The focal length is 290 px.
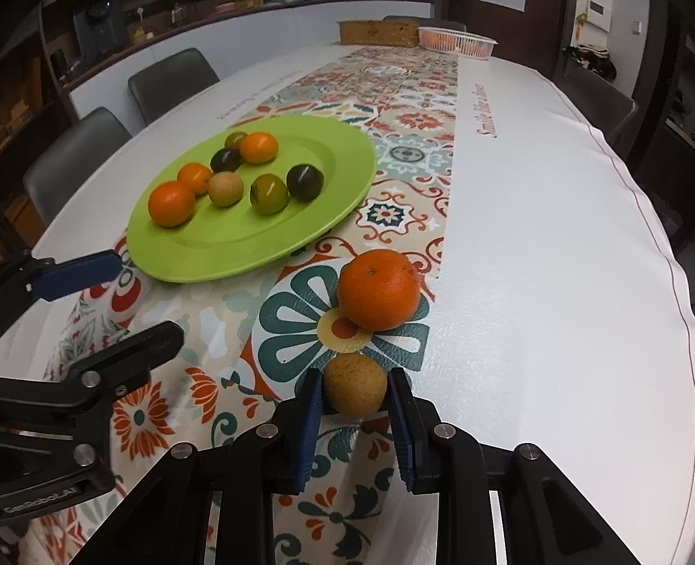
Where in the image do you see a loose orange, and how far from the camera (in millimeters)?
(379, 289), 127 millimeters

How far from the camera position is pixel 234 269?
153mm

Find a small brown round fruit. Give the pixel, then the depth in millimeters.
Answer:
(354, 385), 99 millimeters

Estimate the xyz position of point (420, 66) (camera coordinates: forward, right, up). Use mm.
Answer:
(492, 155, 478)

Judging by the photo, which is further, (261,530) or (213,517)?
(213,517)

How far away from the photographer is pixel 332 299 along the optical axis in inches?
6.36

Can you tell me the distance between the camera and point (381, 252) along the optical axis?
138 millimetres

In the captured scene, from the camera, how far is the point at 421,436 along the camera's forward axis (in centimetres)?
7.1

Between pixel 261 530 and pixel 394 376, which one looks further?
pixel 394 376

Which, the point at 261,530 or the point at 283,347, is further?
the point at 283,347

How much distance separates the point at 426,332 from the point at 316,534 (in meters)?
0.116

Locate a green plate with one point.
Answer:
(276, 248)

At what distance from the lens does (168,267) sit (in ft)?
0.533

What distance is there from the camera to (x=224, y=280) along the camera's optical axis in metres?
0.176

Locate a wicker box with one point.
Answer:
[379,32]

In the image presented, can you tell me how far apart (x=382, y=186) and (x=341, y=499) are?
8.27 inches

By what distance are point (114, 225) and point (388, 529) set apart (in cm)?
35.4

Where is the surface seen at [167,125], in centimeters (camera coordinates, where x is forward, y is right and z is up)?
(41.0, -34.0, 30.1)

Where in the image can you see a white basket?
(457, 39)

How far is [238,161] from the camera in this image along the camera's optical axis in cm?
24.1

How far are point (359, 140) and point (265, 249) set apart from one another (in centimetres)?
13.4

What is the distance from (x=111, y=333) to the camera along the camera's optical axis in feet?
0.521
